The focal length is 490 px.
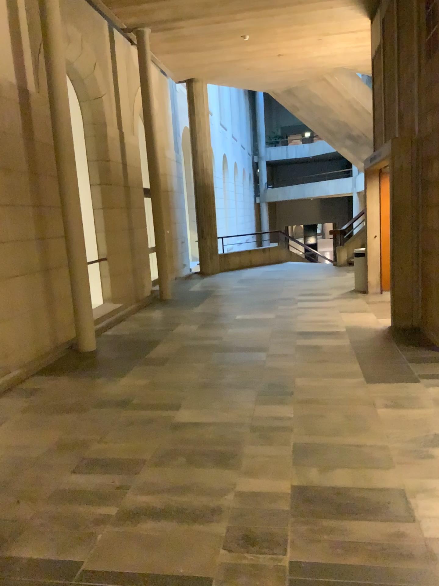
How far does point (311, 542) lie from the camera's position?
2225mm

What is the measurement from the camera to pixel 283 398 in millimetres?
3934

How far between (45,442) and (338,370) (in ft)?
8.40

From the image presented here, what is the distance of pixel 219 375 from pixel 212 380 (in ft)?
0.42

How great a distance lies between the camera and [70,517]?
8.34ft

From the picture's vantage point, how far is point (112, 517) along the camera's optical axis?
2516 millimetres

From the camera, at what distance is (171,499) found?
104 inches

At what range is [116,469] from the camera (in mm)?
3000

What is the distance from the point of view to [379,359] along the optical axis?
4.68 meters

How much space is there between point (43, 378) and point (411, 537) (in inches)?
149

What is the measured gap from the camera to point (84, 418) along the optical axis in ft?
12.5

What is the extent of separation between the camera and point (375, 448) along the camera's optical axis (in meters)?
3.03

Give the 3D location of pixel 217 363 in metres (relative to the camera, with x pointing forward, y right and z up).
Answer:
(4.94, -0.01, -0.78)

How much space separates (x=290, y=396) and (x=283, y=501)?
4.81 ft

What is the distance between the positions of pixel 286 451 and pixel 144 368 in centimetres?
224

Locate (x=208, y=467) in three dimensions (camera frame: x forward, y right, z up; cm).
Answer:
(295, -6, -109)

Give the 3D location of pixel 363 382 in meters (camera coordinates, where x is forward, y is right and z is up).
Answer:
(4.15, 1.23, -0.81)

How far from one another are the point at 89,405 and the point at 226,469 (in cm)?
164
